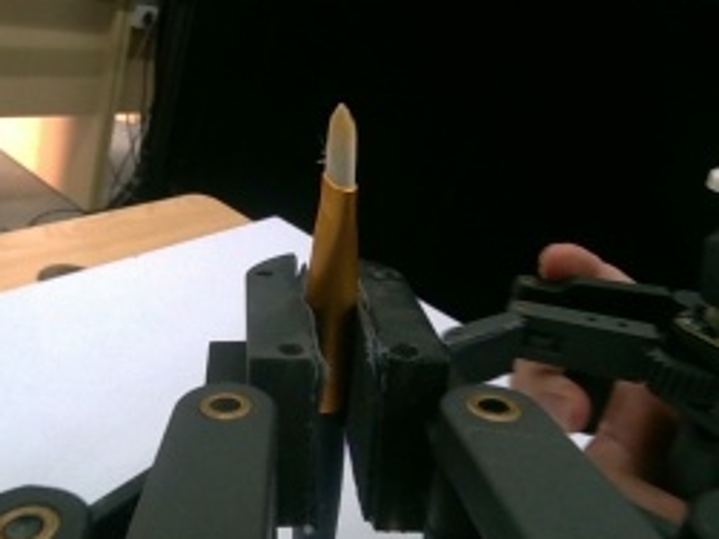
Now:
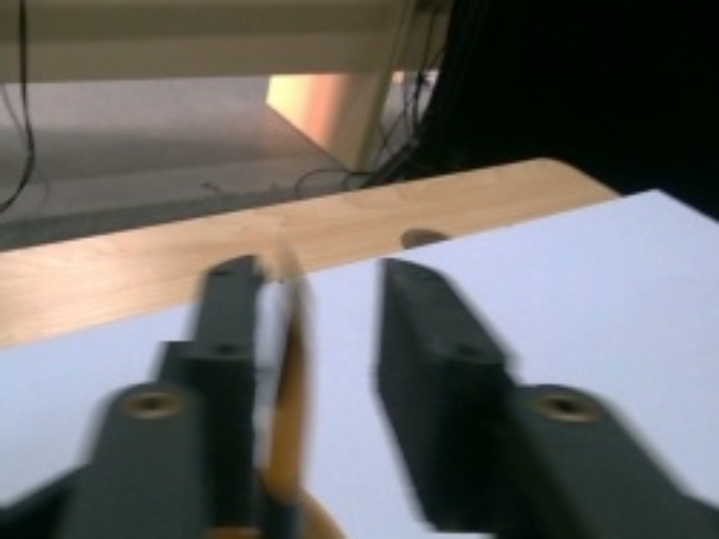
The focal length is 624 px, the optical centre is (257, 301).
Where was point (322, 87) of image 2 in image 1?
[51, 129]
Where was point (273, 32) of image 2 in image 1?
out of view
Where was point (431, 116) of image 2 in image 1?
[147, 155]
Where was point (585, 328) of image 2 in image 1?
[184, 337]
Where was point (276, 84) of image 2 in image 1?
[3, 127]
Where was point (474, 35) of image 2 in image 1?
[175, 82]
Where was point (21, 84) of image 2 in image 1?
out of view
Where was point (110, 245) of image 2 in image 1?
out of view
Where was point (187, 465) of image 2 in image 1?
on the gripper
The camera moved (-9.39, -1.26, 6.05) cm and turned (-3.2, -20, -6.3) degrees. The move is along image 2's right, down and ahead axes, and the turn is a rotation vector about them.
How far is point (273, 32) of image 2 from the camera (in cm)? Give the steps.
In image 1: out of view, so can't triangulate
Depth: about 156.5 cm
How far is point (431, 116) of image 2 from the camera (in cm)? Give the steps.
In image 1: (147, 155)
Lens distortion: small
Without the rotation = (147, 155) rotated by (3.2, 20, 6.3) degrees = (386, 117)
Disparity in x = 386 - 431 = -45 px
Pixels from centre = 386 - 257 = 129 px
Depth = (focal length * move right - pixels from centre * move ahead) / disparity = (624 * (-9.39) - 129 * 6.05) / (-45) = (-5859.36 - 780.45) / (-45) = -6639.81 / (-45) = 147.6 cm
